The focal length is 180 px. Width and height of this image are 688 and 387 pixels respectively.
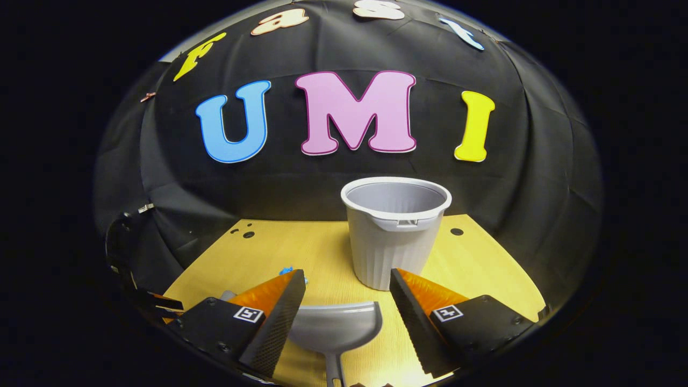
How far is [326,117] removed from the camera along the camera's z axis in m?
0.47

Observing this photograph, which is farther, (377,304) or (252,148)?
(252,148)

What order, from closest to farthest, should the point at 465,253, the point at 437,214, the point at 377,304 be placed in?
the point at 437,214 → the point at 377,304 → the point at 465,253

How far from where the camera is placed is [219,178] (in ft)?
1.90

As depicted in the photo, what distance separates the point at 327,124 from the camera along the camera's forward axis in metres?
0.48

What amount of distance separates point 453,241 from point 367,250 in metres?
0.37

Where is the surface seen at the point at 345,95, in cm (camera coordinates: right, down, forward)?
(0.3, -34.2, 42.7)

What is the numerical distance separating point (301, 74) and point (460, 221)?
0.85 meters

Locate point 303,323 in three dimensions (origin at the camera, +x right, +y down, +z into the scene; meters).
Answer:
(-0.084, 0.291, 0.253)

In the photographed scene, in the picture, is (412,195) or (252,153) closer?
(412,195)

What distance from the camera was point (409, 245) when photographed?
24.8cm

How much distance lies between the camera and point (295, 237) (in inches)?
23.79

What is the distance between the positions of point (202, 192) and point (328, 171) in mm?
616

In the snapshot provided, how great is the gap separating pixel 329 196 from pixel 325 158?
162 millimetres

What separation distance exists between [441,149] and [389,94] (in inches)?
10.56

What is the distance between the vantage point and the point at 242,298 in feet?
0.27

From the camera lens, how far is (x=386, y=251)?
0.27 metres

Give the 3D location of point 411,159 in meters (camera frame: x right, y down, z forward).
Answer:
(0.222, -0.144, 0.527)

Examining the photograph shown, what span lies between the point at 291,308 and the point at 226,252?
22.59 inches

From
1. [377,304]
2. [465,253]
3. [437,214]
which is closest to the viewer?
[437,214]

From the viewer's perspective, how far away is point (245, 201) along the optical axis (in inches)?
25.88

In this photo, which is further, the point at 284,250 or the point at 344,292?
the point at 284,250

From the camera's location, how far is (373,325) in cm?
24.4
